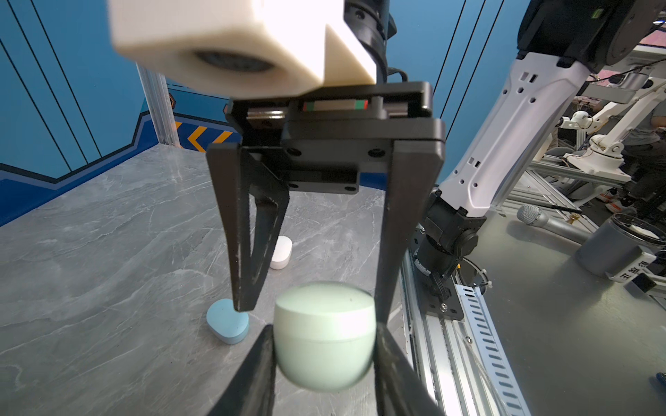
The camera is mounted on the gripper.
From the viewpoint of this photo, point x=134, y=71 is 624 mm away.
The distance from the camera to point x=75, y=330 comes out to 298 mm.
From the viewpoint of this photo, point x=76, y=49 is 489 mm away.
Looking at point x=289, y=120 and point x=474, y=259, the one further back is point x=474, y=259.
Point x=76, y=49 lies at a distance from point x=474, y=259 of about 937 mm.
The photo places point x=457, y=52 at a depth of 527 mm.
